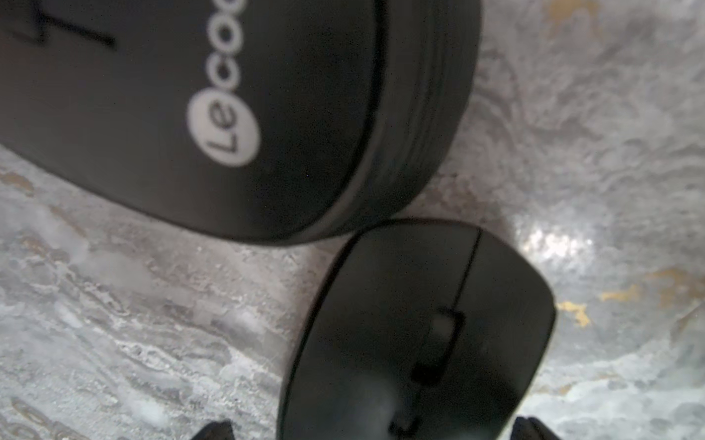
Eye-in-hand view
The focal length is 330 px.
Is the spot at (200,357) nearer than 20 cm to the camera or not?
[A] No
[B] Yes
B
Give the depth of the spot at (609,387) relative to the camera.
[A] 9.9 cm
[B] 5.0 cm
A
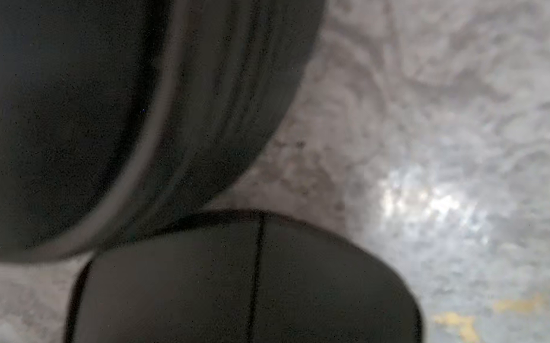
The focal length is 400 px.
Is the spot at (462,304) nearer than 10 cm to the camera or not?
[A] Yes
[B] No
A
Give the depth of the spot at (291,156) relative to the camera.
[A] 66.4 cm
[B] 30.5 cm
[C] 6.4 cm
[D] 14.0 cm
C
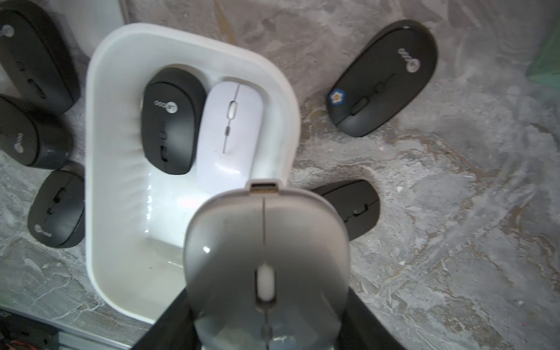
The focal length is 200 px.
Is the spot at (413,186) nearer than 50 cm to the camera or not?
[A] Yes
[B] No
A
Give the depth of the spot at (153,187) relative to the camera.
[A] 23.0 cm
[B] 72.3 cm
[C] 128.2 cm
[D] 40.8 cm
A
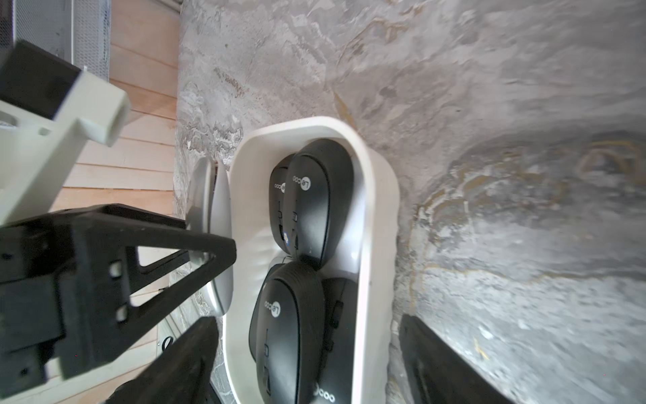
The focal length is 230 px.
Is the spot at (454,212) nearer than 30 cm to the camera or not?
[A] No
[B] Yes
B
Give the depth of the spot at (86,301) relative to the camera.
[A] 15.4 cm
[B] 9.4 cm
B
